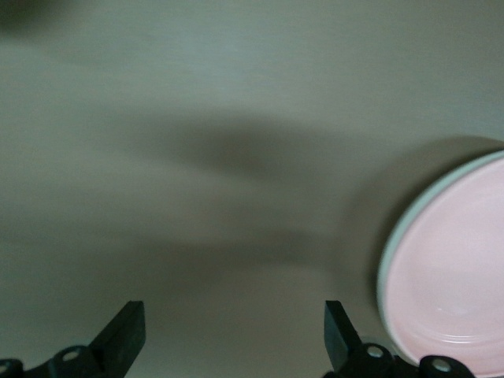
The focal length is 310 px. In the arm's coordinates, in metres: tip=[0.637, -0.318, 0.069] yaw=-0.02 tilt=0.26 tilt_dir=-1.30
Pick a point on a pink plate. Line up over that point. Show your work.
Pink plate: at (456, 272)
Where the gripper would land: (233, 238)
Gap right in the image ~ 0.184 m
Gap up in the image ~ -0.037 m
Image right, in the arm's axes = (cos(yaw), sin(yaw)) = (cos(-0.02), sin(-0.02)) = (1.000, -0.020)
Image up, in the arm's axes = (-sin(yaw), cos(yaw)) = (0.020, 1.000)
Move = gap right * image right + gap up * image up = 0.184 * (1.000, -0.020) + (-0.037) * (0.020, 1.000) = (0.183, -0.041) m
New position = tip + move = (0.637, -0.318) + (0.183, -0.041) = (0.820, -0.359) m
Distance to move = sqrt(0.183**2 + (-0.041)**2) = 0.188 m
Lined up before the move (within 0.02 m)? 0.188 >= 0.02, so no
